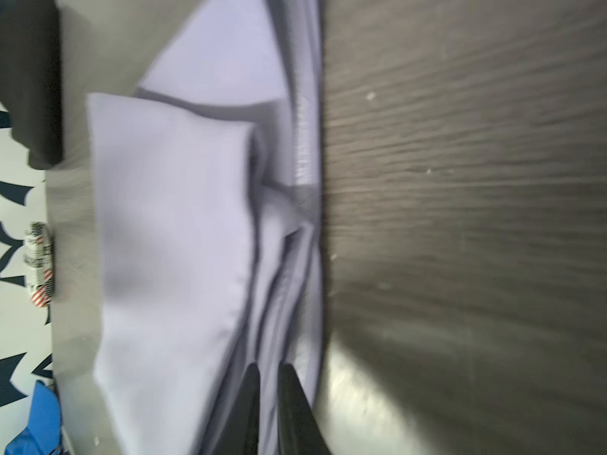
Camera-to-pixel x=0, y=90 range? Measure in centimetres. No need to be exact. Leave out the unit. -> 37
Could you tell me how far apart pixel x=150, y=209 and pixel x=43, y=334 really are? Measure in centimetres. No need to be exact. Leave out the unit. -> 69
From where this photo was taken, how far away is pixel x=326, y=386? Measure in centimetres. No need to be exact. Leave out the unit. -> 11
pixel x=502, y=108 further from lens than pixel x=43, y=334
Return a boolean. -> False
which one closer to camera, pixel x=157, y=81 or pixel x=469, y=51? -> pixel x=469, y=51
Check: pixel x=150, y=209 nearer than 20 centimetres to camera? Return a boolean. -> True
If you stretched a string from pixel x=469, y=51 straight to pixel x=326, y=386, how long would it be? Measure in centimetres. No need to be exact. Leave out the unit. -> 12
